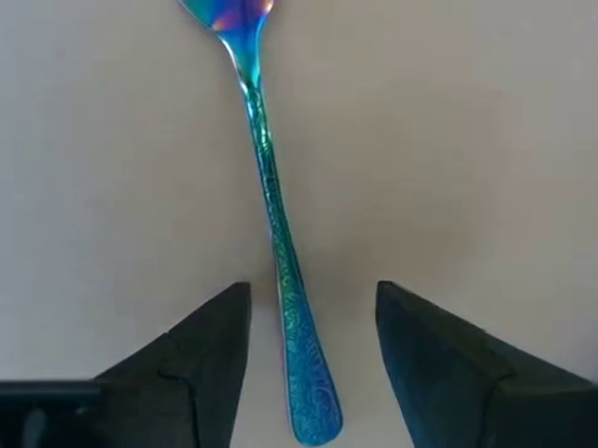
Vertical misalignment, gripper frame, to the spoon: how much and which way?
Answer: down: 3.7 cm
